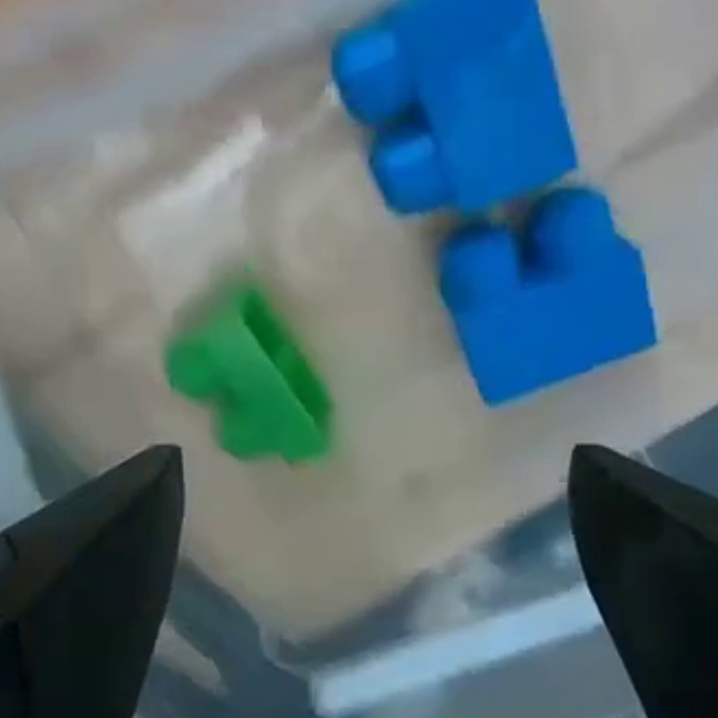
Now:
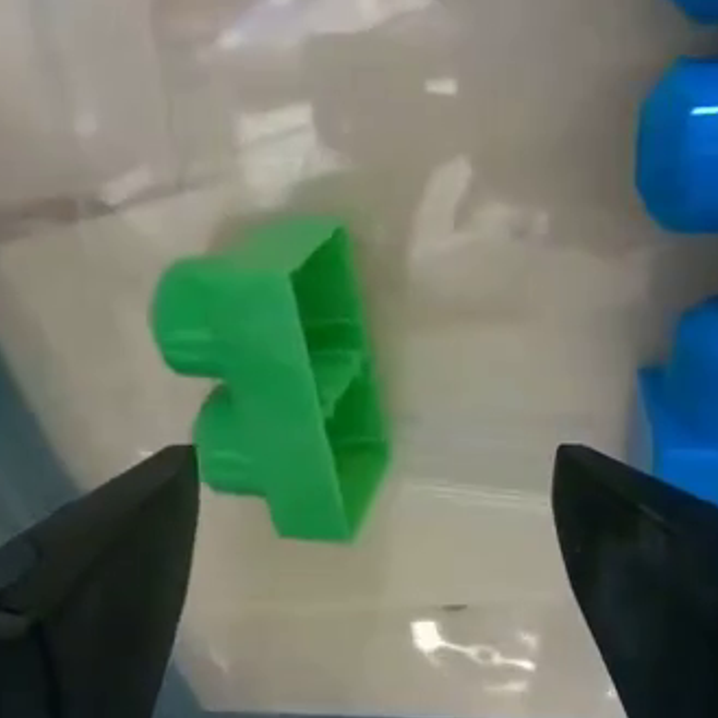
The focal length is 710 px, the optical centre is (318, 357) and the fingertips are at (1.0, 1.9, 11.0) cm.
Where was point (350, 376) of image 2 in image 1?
[294, 358]
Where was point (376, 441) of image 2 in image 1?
[321, 386]
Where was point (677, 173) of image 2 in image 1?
[392, 193]
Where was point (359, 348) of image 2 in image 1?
[287, 338]
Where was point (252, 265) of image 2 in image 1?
[217, 325]
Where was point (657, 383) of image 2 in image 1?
[446, 294]
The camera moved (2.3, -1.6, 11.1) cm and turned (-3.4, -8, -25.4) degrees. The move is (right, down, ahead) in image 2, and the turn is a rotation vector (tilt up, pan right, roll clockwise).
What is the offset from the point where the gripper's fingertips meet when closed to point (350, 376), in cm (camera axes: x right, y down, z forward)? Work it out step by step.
In image 1: (294, 358)
Lens distortion: small
Without the rotation = (294, 358) rotated by (3.4, 8, 25.4) degrees = (401, 328)
Disparity in x = 401 - 350 = 51 px
Pixels from centre = 401 - 318 = 83 px
Depth = (focal length · move right - pixels from centre · move ahead) / disparity = (710 · 2.3 - 83 · 11.1) / 51 = (1633 - 921.3) / 51 = 711.7 / 51 = 14.0 cm
Right of the camera = (x - centre x) · depth / focal length = (350 - 318) · 14.0 / 710 = 0.6 cm
Down from the camera = (y - centre y) · depth / focal length = (376 - 357) · 14.0 / 710 = 0.4 cm
From the fingertips = (right, down, depth) - fingertips = (0.6, 0.4, 14.0) - (1.0, 1.9, 11.0) = (-0.4, -1.5, 3.0) cm
Between the fingers? no
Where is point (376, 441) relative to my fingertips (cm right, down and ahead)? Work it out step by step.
In image 1: (321, 386)
Lens distortion: small
Without the rotation = (321, 386) rotated by (3.4, 8, 25.4) degrees = (414, 365)
Disparity in y = 365 - 441 = -76 px
Pixels from centre = 365 - 357 = 8 px
Depth = (focal length · move down - pixels from centre · move ahead) / disparity = (710 · (-1.6) - 8 · 11.1) / (-76) = (-1136 - 88.8) / (-76) = -1224.8 / (-76) = 16.1 cm
Right of the camera = (x - centre x) · depth / focal length = (376 - 318) · 16.1 / 710 = 1.3 cm
Down from the camera = (y - centre y) · depth / focal length = (441 - 357) · 16.1 / 710 = 1.9 cm
From the fingertips = (right, down, depth) - fingertips = (1.3, 1.9, 16.1) - (1.0, 1.9, 11.0) = (0.3, 0.0, 5.1) cm
Between the fingers? no
